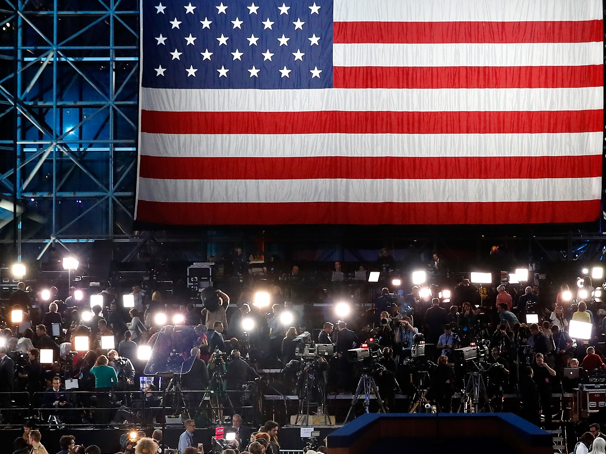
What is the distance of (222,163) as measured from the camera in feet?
75.9

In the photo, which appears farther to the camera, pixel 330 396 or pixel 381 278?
pixel 381 278

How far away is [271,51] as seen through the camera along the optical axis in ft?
76.3

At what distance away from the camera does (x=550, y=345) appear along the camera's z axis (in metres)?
17.7

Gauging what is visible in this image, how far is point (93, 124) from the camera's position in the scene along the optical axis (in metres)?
26.4

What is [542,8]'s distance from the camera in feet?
75.2

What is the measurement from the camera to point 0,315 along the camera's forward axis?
20.5m

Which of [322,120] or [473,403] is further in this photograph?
[322,120]

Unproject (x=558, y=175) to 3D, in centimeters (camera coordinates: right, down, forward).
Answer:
(451, -91, 2287)

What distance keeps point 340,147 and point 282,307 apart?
3894 millimetres

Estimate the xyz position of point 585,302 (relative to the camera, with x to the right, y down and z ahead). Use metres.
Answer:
(4.50, 1.21, 20.56)

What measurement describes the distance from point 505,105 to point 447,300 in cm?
371

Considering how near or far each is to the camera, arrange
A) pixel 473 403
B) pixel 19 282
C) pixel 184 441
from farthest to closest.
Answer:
pixel 19 282 → pixel 473 403 → pixel 184 441

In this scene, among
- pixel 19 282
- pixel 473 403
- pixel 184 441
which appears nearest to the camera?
pixel 184 441

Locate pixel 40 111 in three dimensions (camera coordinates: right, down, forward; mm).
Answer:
(-5146, -2274, 26187)

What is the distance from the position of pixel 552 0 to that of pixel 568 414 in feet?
28.6

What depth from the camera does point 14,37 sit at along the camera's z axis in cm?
2546

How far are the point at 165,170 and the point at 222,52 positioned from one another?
2320mm

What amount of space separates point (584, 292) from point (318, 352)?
19.5 ft

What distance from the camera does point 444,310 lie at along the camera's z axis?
1933 centimetres

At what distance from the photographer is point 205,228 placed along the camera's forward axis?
81.3 ft

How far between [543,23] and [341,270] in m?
5.64

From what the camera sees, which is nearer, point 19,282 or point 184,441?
point 184,441
